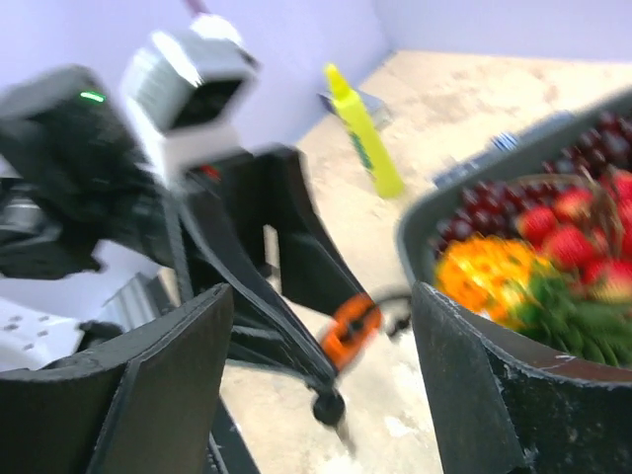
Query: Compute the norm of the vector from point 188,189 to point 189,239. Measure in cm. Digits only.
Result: 2.6
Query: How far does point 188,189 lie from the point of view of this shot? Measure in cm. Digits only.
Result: 17.2
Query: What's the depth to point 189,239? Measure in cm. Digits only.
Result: 18.4
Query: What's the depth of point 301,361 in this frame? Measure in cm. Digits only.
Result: 19.4
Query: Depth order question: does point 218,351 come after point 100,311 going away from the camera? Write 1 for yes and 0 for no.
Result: 0
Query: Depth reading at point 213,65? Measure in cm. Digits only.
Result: 16.7
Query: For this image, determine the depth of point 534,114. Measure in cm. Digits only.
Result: 54.6
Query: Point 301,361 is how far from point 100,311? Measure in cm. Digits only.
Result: 71.2
